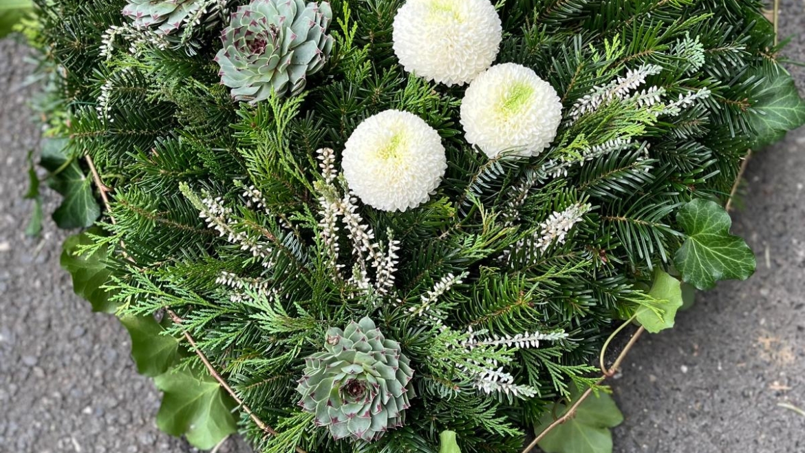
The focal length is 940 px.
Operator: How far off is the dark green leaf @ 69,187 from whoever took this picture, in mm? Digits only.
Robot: 693
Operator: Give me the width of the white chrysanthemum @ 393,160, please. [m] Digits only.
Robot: 0.057
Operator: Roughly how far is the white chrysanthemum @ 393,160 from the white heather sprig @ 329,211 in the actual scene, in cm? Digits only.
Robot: 4.6
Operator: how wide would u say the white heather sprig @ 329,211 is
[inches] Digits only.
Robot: 0.5
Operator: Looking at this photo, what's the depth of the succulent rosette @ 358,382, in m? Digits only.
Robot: 0.535
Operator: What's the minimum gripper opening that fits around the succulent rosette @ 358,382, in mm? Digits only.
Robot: 68
